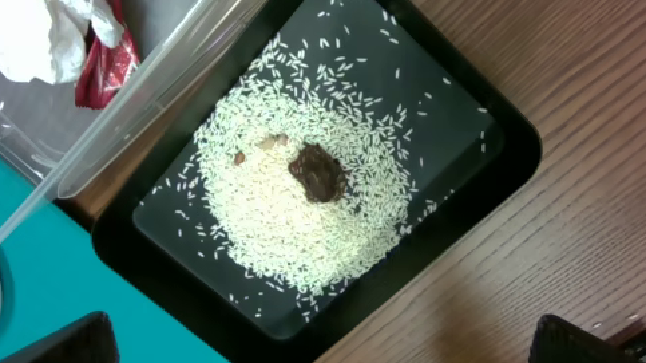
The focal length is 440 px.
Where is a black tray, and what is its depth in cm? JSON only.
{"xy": [475, 139], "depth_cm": 30.0}
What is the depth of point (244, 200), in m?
0.329
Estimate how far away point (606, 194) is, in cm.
30.5
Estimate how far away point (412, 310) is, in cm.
35.0
